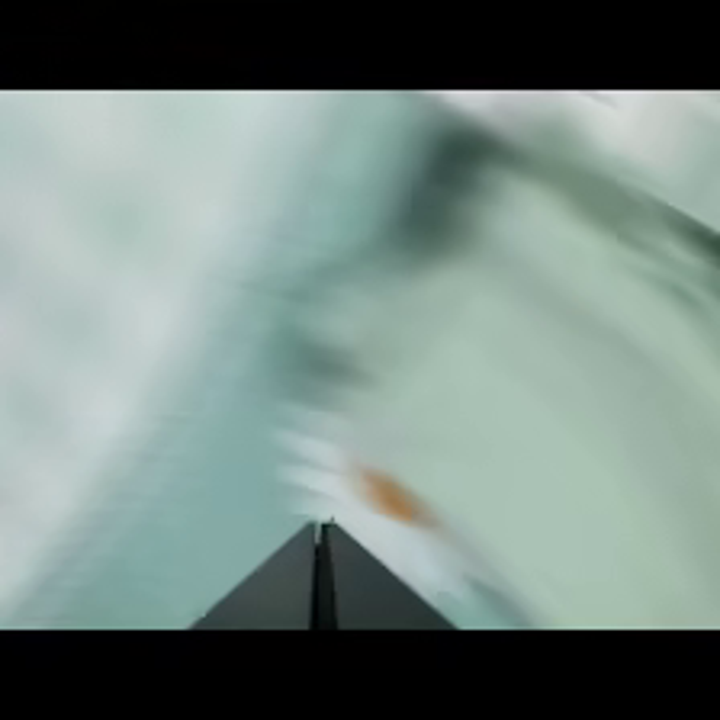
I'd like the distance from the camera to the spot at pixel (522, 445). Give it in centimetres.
38.5 centimetres
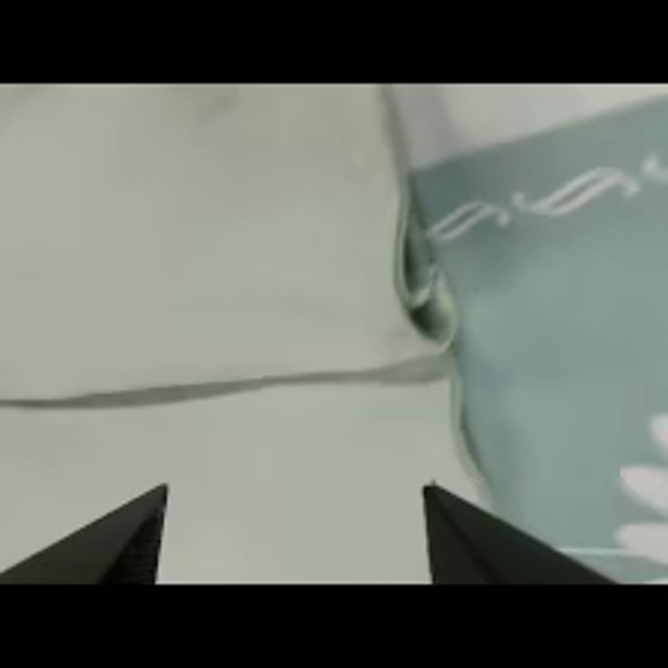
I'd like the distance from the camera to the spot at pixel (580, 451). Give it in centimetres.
22.6 centimetres
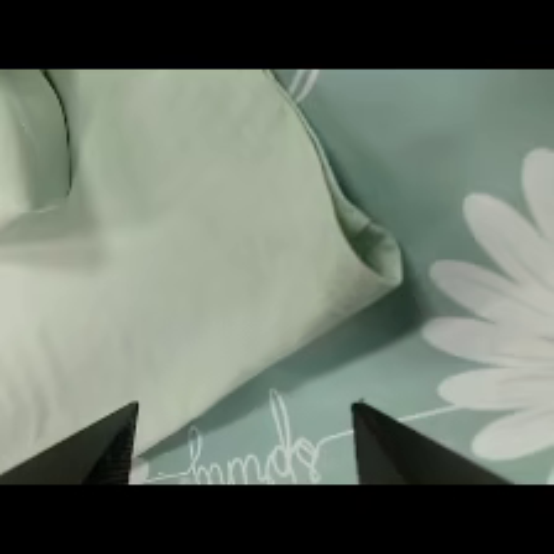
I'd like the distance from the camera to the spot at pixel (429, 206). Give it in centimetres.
17.9 centimetres
